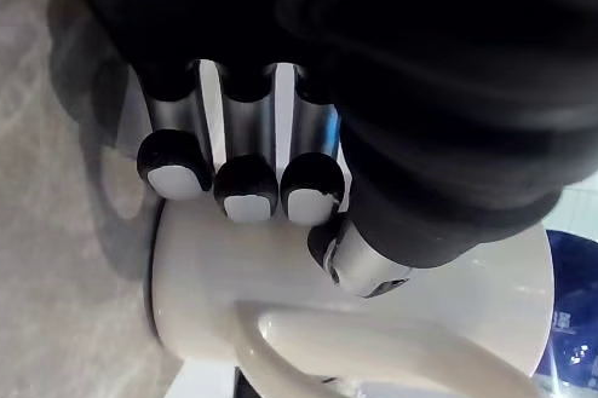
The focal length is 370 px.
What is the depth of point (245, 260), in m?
0.117
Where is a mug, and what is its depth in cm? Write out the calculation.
Location: (243, 299)
Endpoints: (156, 327), (538, 358)
Size in pixels = sqrt((538 - 156)**2 + (358 - 327)**2) = 383 px
Physical size ~ 12.7 cm
Depth = focal length * physical size / size in pixels = 370 * 12.7 / 383 = 12.3 cm
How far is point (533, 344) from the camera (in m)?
0.117
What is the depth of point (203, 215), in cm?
11.7
